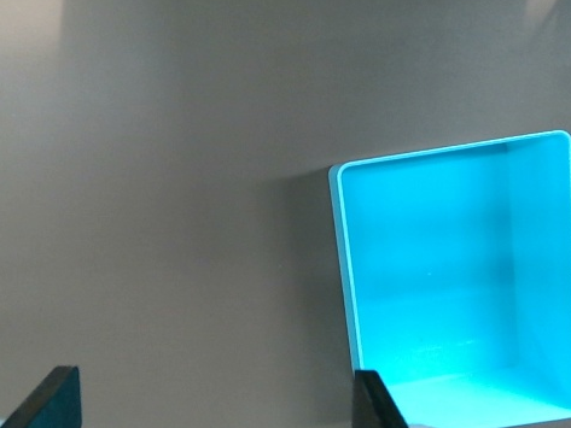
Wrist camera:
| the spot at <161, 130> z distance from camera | 52.3 cm |
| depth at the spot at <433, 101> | 54.8 cm |
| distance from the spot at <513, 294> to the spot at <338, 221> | 24.7 cm |
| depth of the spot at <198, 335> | 55.8 cm |
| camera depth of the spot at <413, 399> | 56.4 cm |
